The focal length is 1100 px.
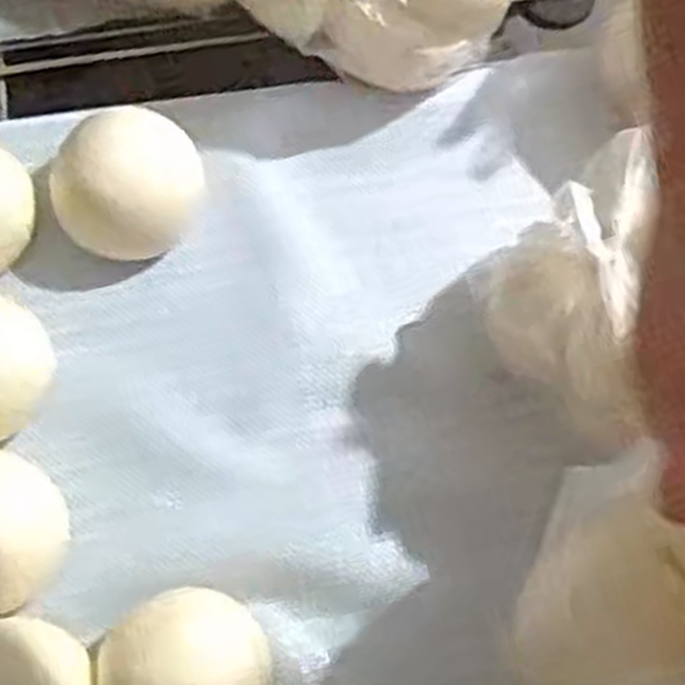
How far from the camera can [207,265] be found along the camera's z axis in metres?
0.67

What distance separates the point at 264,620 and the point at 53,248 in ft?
0.85

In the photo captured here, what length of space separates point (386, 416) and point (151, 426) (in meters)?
0.14

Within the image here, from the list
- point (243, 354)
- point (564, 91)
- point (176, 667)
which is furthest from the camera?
point (564, 91)

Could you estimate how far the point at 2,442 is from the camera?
0.61 meters

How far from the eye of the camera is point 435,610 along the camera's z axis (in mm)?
585

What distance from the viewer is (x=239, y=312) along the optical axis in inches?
25.98

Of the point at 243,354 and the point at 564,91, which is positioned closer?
the point at 243,354

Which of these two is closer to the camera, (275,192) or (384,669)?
(384,669)

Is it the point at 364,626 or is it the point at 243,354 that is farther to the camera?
the point at 243,354

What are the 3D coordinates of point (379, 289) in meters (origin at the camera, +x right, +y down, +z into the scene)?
(0.022, -0.032, 0.668)

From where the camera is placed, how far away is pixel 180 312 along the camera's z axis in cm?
65.7

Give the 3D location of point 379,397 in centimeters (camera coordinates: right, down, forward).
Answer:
(2.1, 3.3, 64.4)

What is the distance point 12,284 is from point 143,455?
0.13m

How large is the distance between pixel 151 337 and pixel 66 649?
0.18m

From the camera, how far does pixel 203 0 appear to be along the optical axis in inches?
27.49

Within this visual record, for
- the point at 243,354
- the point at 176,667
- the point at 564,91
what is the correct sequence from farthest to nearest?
the point at 564,91 → the point at 243,354 → the point at 176,667

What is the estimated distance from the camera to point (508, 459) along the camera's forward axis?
61.6 centimetres

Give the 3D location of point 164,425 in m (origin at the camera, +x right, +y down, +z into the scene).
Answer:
(-0.103, 0.048, 0.633)

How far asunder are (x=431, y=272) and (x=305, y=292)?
0.255 feet

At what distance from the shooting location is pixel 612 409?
0.55 meters

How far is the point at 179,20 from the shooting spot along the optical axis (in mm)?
718

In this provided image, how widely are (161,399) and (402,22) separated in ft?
0.84
